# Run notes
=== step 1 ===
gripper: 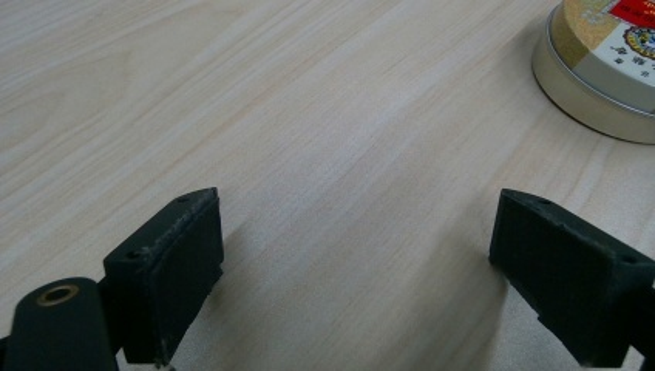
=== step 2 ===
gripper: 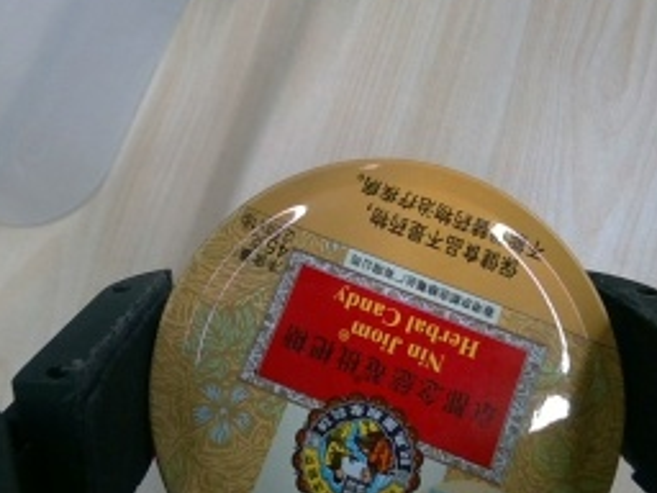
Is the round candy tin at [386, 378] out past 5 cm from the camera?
Yep
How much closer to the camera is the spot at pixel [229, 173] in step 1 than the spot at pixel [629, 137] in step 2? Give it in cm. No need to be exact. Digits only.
8
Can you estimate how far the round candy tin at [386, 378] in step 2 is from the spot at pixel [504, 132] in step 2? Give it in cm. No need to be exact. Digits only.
14
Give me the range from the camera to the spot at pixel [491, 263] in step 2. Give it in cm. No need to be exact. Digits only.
8
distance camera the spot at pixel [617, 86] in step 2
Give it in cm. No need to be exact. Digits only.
20
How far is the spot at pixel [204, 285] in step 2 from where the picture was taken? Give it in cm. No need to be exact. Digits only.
8
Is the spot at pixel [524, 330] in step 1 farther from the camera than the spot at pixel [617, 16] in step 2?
Nope
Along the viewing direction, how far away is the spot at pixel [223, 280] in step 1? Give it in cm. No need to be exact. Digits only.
10
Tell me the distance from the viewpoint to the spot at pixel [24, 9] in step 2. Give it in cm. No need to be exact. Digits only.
21
